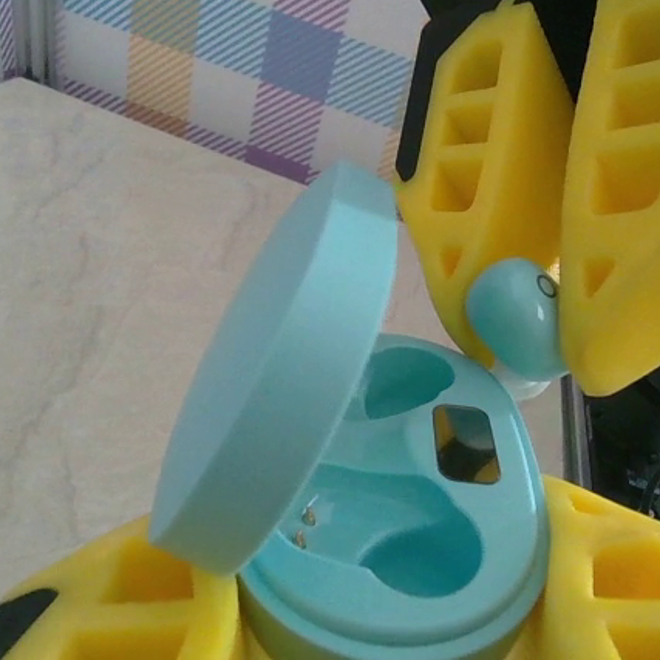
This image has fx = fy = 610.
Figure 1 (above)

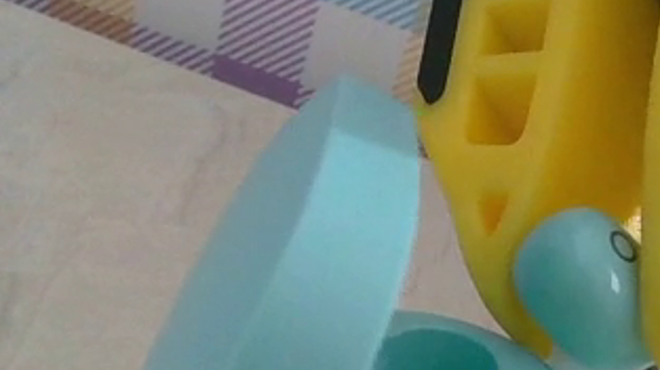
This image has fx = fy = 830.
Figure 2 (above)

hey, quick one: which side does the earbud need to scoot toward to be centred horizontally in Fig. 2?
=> left
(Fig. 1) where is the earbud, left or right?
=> right
